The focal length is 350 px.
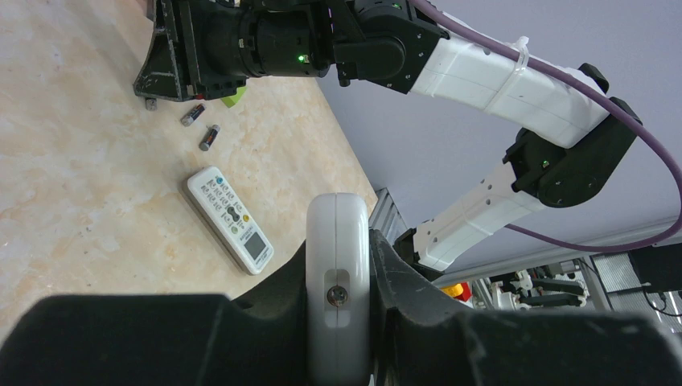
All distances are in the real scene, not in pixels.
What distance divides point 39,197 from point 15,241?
37 millimetres

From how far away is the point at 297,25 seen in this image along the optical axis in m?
0.276

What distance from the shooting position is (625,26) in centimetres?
60.8

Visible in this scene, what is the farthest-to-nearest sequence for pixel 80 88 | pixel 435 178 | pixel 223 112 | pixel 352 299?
pixel 435 178 → pixel 223 112 → pixel 80 88 → pixel 352 299

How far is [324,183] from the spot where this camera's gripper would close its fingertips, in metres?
0.496

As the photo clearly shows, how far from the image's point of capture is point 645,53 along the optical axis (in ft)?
2.020

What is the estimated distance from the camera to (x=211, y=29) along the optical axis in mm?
300

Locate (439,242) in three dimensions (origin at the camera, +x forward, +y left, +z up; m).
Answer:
(0.498, -0.133, -0.071)

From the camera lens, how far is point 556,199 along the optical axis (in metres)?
0.381

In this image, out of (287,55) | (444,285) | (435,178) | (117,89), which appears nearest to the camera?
(287,55)

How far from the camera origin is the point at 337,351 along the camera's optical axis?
83mm

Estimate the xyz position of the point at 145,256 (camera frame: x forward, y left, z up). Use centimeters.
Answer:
(31.5, 18.4, -5.8)

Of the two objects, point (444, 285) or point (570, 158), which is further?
point (444, 285)

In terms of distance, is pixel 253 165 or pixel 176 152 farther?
pixel 253 165

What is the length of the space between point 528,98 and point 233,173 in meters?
0.345

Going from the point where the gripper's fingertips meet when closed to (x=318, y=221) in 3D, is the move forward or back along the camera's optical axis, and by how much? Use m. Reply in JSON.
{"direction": "back", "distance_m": 0.059}

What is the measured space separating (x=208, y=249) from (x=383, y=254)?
0.308 m

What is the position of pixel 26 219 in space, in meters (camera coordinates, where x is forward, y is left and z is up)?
(0.251, 0.234, -0.019)

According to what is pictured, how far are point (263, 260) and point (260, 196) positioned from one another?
0.340ft

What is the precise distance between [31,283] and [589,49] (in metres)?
0.845

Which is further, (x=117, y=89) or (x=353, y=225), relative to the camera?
(x=117, y=89)

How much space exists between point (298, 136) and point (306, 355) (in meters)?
0.557

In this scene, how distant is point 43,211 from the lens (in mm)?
261

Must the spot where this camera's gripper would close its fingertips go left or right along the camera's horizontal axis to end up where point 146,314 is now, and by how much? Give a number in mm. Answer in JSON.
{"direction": "left", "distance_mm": 19}

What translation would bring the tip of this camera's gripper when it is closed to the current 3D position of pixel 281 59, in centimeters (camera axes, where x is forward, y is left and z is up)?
(14.2, 5.5, 13.1)

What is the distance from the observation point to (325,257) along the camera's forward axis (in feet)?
0.285

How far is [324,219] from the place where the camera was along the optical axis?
0.295 ft
